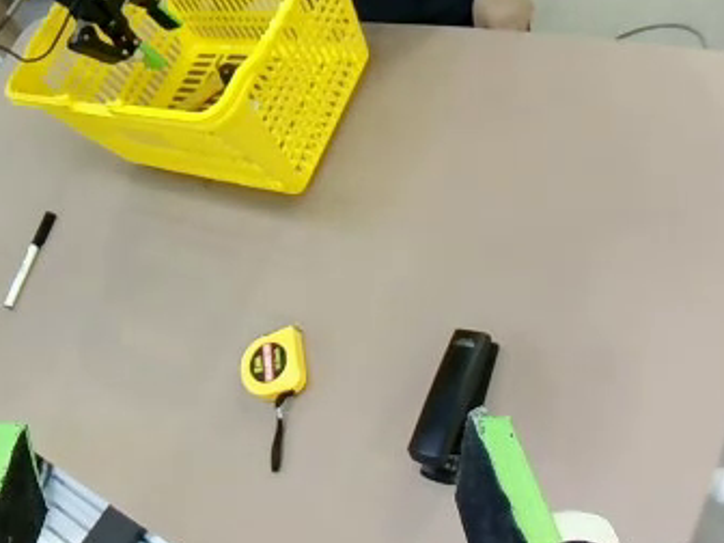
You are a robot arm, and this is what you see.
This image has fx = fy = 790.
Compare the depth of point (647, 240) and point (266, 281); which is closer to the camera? point (647, 240)
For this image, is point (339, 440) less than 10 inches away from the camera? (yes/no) no
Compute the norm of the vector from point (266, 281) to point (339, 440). approx. 7.3 inches
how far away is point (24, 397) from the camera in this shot approx. 33.2 inches
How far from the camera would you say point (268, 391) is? approx. 26.4 inches
